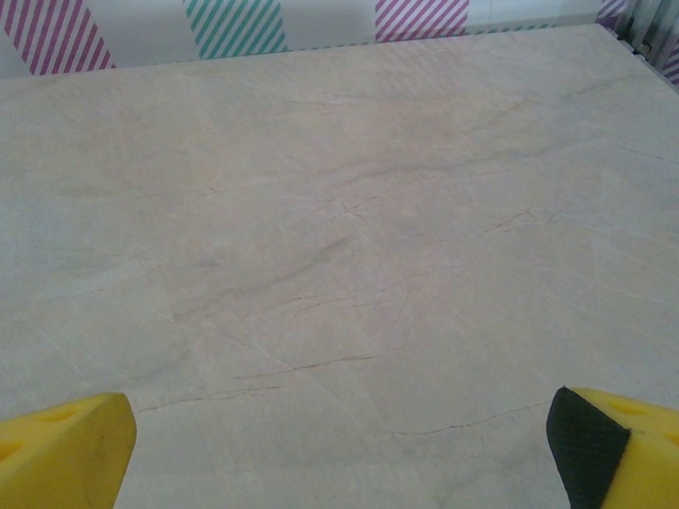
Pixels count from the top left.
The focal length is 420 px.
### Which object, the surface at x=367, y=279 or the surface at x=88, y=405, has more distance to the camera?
surface at x=367, y=279

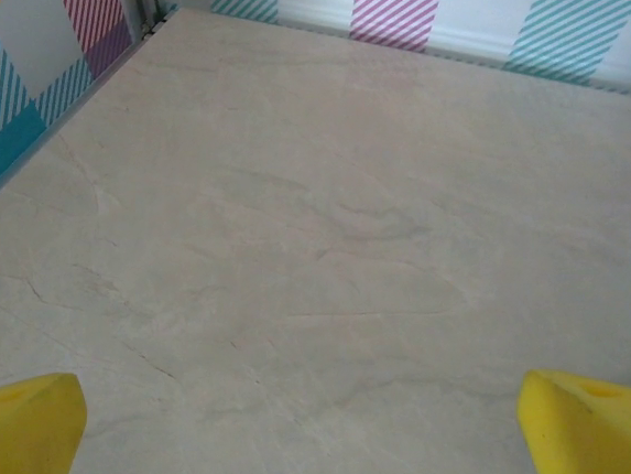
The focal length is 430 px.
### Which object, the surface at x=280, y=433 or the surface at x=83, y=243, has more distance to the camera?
surface at x=83, y=243

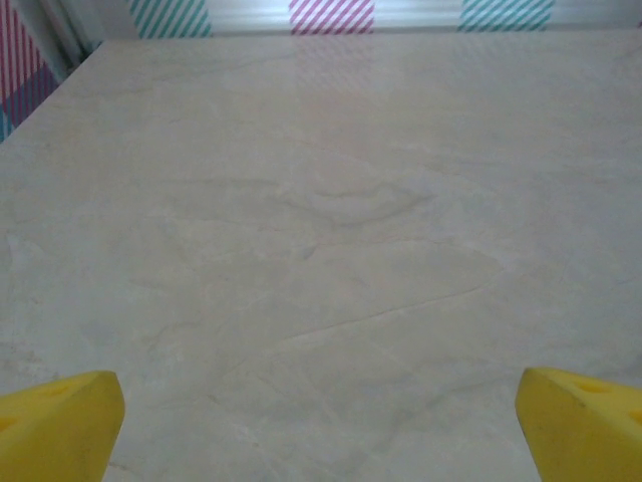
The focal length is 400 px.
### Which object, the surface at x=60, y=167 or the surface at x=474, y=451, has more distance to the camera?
surface at x=60, y=167

